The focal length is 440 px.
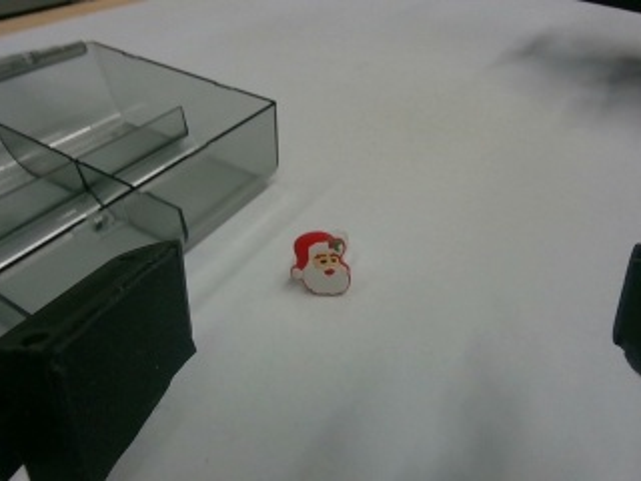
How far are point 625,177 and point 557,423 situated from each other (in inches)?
6.80

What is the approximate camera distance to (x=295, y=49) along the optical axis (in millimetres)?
361

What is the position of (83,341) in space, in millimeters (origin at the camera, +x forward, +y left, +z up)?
(62, 32, -14)

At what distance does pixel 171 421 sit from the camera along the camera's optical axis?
0.454 feet

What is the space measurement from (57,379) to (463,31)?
0.449 m

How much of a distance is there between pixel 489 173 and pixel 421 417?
0.497ft

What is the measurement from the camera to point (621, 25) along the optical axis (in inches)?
17.23

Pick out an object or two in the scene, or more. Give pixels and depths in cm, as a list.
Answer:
- open grey compartment box [137,151]: 21.8 cm
- small Santa-face charm [323,265]: 16.6 cm

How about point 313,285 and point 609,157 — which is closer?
point 313,285

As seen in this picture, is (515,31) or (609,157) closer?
(609,157)

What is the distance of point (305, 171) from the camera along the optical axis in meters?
0.236

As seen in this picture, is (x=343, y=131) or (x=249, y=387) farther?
(x=343, y=131)

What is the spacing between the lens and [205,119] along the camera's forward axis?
224 millimetres

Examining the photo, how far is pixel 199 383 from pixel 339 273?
0.203 ft

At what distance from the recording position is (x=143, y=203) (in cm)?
15.3

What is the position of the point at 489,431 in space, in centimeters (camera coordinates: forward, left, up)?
(13.4, -5.4, -6.1)

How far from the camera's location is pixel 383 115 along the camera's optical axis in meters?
0.283

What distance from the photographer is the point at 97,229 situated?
141 millimetres
